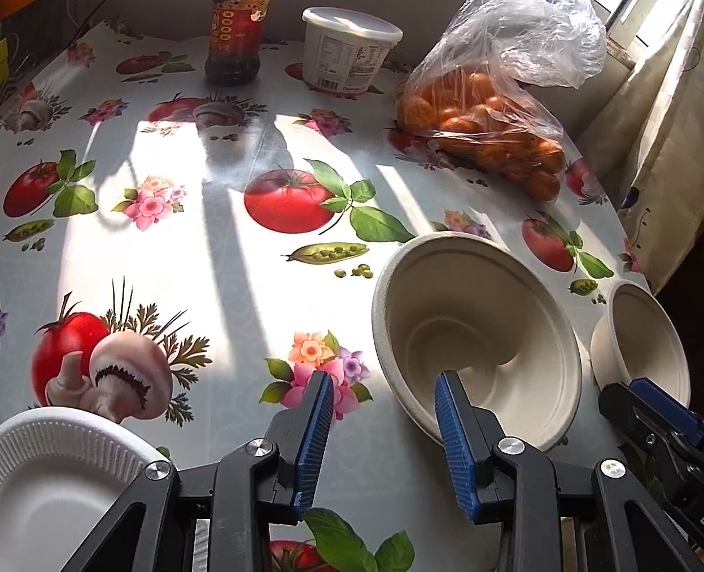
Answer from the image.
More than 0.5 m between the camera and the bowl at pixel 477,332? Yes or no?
no
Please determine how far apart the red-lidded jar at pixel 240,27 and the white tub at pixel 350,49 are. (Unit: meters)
My estimate is 0.122 m.
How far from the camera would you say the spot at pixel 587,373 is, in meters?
0.227 m from the camera.
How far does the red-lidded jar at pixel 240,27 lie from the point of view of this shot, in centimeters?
27.2 cm or so.
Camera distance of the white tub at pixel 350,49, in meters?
About 0.309 m.
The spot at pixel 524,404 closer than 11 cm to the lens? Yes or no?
no
